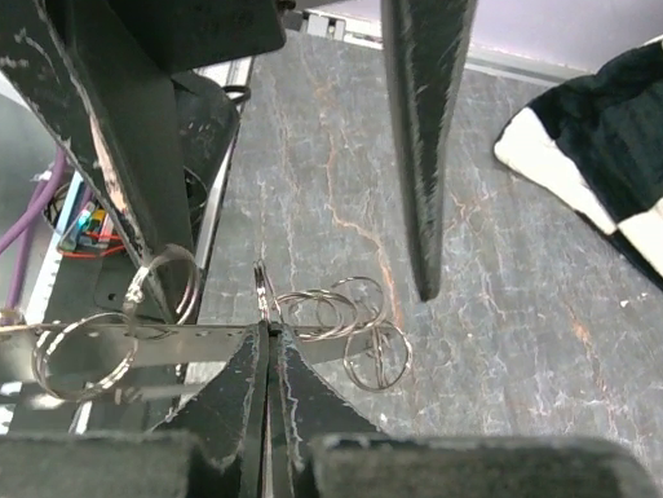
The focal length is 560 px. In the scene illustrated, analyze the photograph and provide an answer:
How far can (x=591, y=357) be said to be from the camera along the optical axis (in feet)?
1.661

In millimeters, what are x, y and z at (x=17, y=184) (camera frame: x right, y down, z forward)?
(-266, -55, 450)

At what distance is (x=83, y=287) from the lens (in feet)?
1.399

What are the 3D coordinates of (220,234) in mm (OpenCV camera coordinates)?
(-96, -12, 476)

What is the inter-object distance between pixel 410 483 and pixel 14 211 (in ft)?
1.611

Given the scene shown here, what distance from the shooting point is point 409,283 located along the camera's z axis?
1.630ft

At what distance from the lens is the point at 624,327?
1.723 feet

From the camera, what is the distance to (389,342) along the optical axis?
47.0 centimetres

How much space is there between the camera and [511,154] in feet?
1.823

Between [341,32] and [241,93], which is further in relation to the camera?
[341,32]

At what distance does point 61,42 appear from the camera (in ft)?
0.351

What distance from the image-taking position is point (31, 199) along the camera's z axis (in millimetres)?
441

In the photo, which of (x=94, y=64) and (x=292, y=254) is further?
(x=292, y=254)

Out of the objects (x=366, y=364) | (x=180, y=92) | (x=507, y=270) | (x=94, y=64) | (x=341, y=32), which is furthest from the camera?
(x=341, y=32)

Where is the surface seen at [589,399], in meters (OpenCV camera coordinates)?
(0.218, 0.128, 0.491)

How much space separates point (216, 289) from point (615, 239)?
37.5 cm

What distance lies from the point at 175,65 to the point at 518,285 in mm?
424

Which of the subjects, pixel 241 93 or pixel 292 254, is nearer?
pixel 292 254

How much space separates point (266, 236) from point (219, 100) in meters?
0.147

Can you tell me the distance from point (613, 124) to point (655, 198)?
3.16 inches

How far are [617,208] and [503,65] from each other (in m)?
0.206

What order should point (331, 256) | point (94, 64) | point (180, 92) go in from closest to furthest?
point (94, 64)
point (180, 92)
point (331, 256)

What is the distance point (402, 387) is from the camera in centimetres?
45.9
